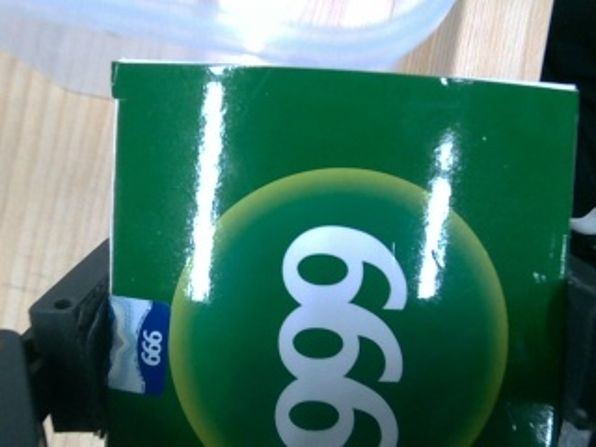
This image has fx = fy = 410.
Estimate how far from the lens point (481, 269) is. (in centimetres) A rough figure will do. Format: JSON Answer: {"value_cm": 7}
At what distance from the camera does the green box located at (347, 259) appear, in centimetres? A rough figure will do. Format: JSON Answer: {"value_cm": 7}
How far does the camera sit from point (595, 233), in centimetres? A rough figure will do. Format: JSON Answer: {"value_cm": 29}
